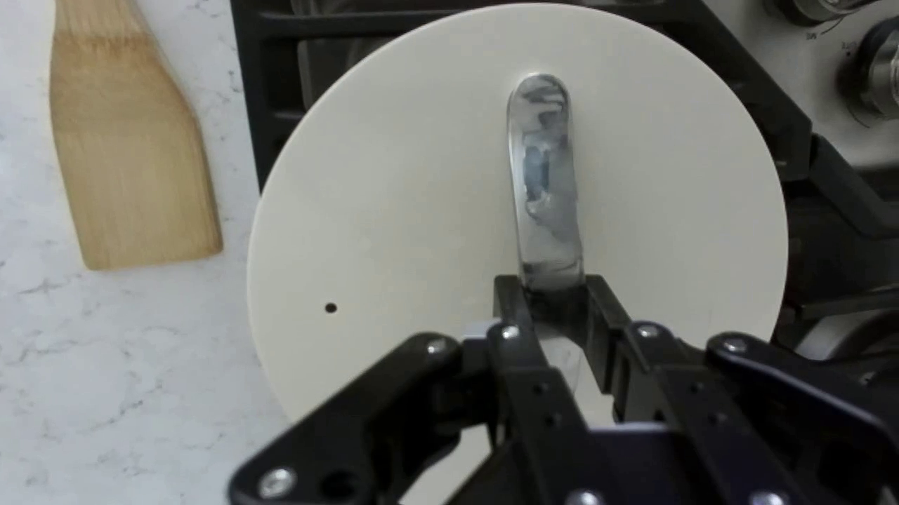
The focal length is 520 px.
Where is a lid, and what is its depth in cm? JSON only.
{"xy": [435, 224], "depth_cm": 17.4}
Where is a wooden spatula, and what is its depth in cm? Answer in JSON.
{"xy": [134, 154], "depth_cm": 22.8}
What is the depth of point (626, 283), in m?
0.183
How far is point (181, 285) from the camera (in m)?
0.249
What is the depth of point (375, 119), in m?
0.163
